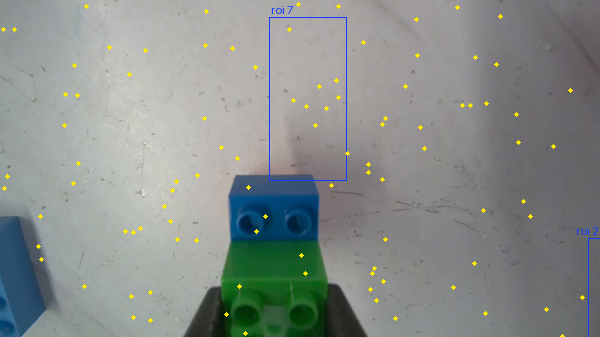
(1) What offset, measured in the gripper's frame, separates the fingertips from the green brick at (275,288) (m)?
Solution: 0.000 meters to the right / 0.016 meters up / 0.007 meters back.
